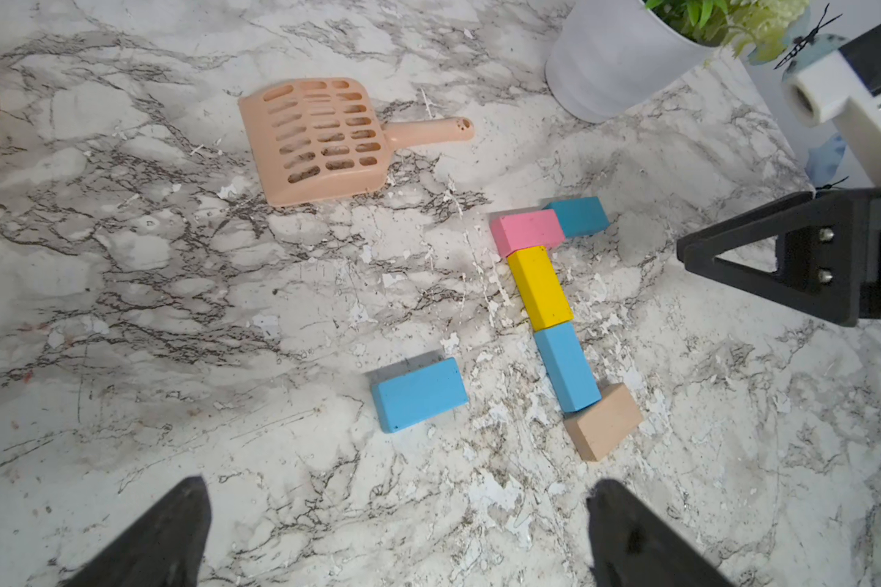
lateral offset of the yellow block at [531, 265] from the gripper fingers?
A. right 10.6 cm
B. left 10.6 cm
A
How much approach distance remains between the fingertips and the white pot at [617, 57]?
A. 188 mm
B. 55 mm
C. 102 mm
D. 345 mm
D
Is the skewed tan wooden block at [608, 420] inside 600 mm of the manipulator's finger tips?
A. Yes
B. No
A
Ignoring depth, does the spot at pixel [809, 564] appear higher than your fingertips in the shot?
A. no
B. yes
A
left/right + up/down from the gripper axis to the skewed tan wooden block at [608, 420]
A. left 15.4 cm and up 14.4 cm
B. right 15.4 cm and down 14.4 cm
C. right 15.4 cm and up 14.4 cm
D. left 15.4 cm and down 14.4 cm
B
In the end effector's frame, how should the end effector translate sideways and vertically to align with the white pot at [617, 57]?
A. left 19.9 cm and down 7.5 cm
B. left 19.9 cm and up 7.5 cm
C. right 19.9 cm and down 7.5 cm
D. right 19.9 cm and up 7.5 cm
D
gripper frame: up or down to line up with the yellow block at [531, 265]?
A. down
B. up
A
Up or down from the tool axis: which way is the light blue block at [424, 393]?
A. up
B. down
B
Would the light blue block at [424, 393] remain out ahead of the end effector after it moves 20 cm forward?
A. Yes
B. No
B
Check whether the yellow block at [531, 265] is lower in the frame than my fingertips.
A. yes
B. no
B
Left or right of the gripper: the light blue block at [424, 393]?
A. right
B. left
A
